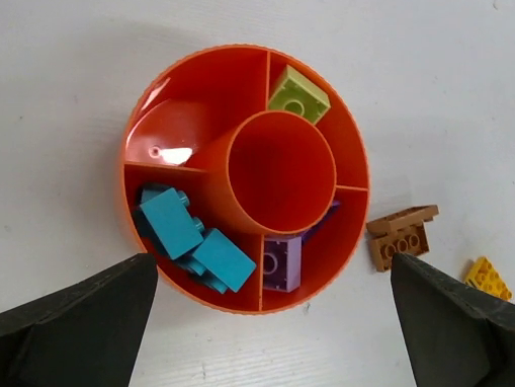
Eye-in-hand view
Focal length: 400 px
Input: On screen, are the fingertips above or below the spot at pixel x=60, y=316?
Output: Above
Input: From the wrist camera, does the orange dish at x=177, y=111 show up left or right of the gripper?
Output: Left
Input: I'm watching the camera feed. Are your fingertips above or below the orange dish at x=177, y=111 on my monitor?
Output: Below
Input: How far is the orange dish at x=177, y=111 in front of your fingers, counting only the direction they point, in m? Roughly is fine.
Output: Approx. 0.15 meters
